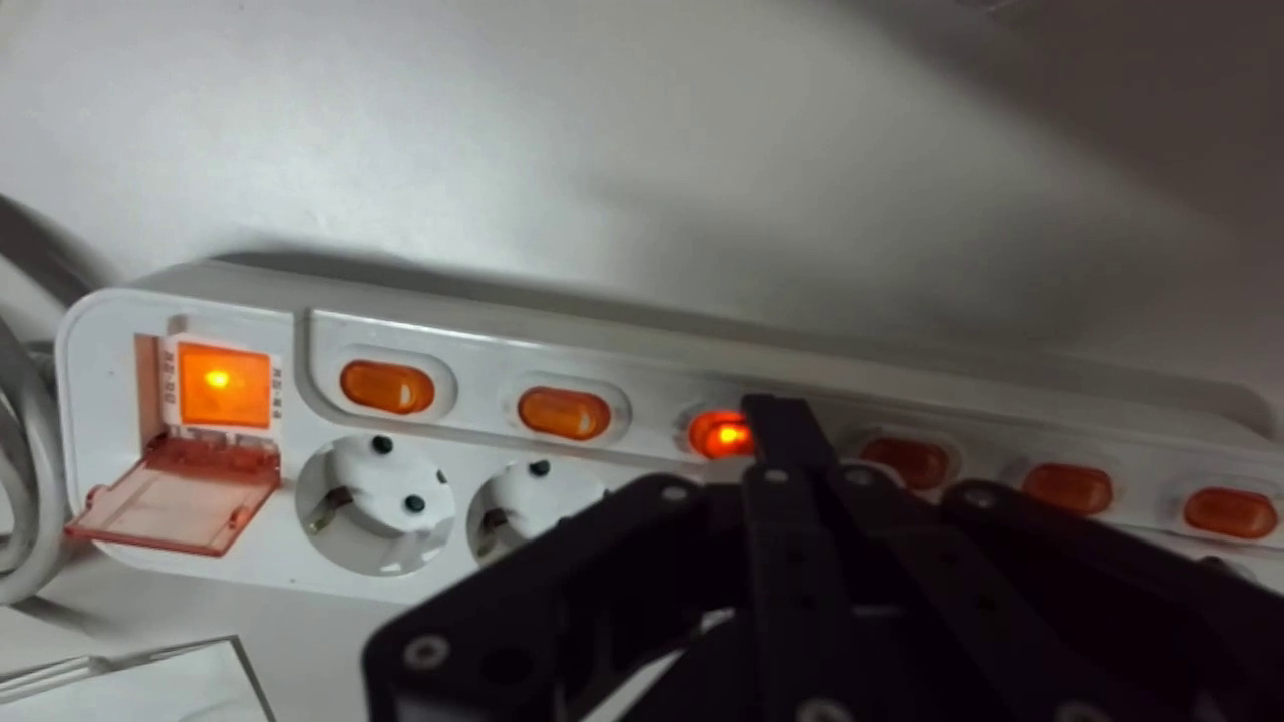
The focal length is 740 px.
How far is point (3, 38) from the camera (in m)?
0.184
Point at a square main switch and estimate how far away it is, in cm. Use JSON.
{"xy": [225, 385], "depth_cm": 17.6}
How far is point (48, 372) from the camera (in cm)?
19.5
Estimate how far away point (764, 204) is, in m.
0.196
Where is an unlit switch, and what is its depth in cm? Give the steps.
Location: (910, 462)
Edge pixels: (858, 455), (951, 471)
Size in the image = sqrt((951 - 858)**2 + (471 - 455)**2) = 94 px
True size ~ 2.4 cm
Distance = focal length * true size / size in the image = 740 * 2.4 / 94 = 18.9 cm
